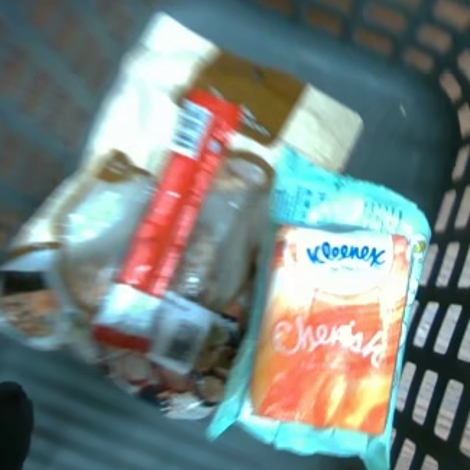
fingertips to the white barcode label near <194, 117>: 4.8 centimetres left, 1.4 centimetres up and 22.4 centimetres forward
